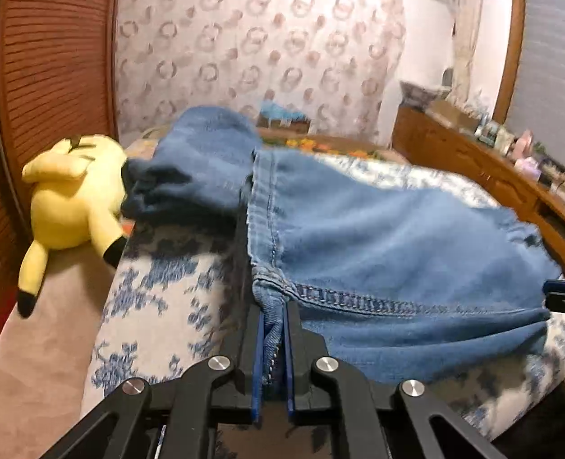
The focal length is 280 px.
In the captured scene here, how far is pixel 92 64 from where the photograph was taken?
697 mm

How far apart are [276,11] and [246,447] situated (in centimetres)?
216.4

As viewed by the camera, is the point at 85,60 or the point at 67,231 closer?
the point at 67,231

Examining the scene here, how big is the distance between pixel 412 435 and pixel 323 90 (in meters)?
2.179

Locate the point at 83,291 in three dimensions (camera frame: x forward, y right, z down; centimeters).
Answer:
(39.6, -35.3, 10.6)

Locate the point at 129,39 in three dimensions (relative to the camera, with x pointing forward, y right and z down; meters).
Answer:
(1.409, -1.060, -1.368)

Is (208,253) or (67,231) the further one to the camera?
(67,231)

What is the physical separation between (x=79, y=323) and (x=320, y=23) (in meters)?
2.164

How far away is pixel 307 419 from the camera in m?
0.062

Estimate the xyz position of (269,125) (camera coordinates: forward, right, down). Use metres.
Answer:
(1.805, -0.085, -0.710)

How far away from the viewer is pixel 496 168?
3.878 feet

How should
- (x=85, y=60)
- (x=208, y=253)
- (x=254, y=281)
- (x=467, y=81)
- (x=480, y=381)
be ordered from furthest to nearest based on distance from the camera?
1. (x=467, y=81)
2. (x=85, y=60)
3. (x=208, y=253)
4. (x=480, y=381)
5. (x=254, y=281)

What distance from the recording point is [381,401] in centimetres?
6.3

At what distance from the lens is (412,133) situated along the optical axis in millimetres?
1915

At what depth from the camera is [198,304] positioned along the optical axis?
0.642 ft

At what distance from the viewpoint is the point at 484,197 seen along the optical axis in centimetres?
48.2

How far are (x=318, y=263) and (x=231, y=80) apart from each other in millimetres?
1963

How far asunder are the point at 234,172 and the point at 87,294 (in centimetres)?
35.8

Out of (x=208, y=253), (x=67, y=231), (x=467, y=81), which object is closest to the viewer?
(x=208, y=253)

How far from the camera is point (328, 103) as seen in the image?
6.440ft

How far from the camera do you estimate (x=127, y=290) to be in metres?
0.192

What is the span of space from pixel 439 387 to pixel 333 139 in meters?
1.519

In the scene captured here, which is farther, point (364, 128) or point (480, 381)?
point (364, 128)
